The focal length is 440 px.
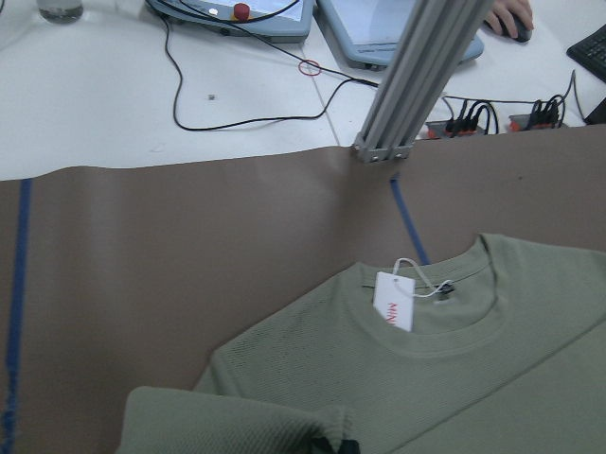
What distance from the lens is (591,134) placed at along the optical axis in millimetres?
662

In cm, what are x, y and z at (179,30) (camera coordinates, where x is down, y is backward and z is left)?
(-35.3, -77.9, 22.0)

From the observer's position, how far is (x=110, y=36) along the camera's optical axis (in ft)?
2.428

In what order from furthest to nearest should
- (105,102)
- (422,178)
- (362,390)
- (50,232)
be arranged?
(105,102), (422,178), (50,232), (362,390)

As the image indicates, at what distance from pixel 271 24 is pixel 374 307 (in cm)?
58.2

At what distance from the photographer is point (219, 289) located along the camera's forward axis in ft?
1.396

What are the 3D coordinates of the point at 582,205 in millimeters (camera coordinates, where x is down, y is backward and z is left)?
(-31, -578, -368)

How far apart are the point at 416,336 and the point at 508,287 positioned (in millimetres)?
134

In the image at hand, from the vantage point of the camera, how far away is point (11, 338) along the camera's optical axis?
0.369 m

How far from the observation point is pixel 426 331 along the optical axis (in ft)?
1.446

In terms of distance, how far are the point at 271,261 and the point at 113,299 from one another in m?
0.152

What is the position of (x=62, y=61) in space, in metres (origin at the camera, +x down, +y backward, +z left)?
(-0.266, -0.690, 0.380)

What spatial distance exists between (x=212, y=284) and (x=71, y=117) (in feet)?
1.266

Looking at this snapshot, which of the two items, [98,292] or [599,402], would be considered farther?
[599,402]

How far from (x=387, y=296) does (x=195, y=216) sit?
0.217 metres

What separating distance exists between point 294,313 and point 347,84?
500 mm

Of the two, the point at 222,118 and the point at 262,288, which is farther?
the point at 222,118

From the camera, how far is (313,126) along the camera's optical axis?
71.4 centimetres

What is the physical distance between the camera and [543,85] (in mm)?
893

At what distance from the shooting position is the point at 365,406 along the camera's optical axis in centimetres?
39.1

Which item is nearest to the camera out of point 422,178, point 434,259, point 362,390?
point 362,390

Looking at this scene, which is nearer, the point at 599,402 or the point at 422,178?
the point at 599,402

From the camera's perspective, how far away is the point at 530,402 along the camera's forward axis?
16.53 inches
